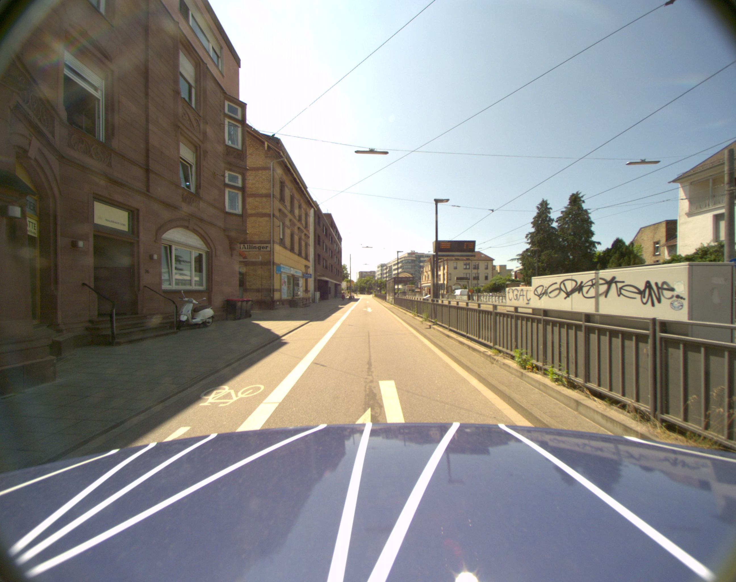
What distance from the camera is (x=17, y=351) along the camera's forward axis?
3.80 metres

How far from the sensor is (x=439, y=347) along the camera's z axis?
6803mm

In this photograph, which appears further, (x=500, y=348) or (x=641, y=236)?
(x=641, y=236)

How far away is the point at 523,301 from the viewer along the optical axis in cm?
419

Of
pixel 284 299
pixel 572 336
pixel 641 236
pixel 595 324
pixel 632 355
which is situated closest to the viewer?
pixel 632 355

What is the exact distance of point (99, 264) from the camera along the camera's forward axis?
8015 millimetres

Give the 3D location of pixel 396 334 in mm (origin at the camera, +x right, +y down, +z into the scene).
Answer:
(1019, 1502, 9716)

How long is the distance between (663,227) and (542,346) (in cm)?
5725

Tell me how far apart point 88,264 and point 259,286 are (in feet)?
45.0

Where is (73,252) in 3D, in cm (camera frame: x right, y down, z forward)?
(-701, -98, 613)

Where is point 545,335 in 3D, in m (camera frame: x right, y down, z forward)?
(2.44, 0.58, 3.59)

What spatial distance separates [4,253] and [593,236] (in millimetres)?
54239

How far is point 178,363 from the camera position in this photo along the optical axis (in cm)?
582

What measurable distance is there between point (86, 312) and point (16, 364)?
3605 millimetres

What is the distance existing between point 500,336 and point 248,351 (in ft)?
20.6

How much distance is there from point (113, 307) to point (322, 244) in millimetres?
33972

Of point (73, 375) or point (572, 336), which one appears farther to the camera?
point (73, 375)

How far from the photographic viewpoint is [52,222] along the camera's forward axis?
5.84 meters

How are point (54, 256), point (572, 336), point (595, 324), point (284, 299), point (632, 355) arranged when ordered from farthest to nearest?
point (284, 299) → point (54, 256) → point (572, 336) → point (595, 324) → point (632, 355)

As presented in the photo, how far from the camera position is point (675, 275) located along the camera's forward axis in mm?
20114

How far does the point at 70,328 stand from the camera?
6.27m

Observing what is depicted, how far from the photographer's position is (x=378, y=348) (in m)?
7.47

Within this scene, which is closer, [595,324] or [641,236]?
[595,324]
